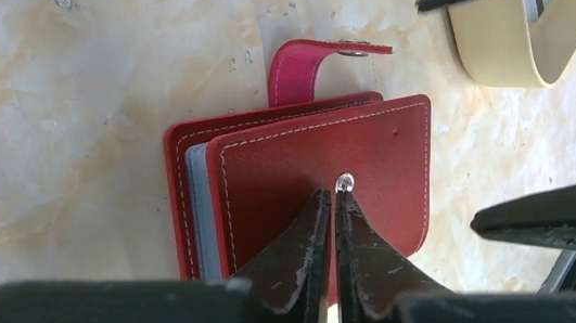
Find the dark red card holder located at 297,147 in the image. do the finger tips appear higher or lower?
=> lower
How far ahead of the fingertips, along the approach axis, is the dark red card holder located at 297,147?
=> 0.8 cm
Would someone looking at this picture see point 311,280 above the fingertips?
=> no
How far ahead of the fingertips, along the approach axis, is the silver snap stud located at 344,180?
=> 1.0 cm
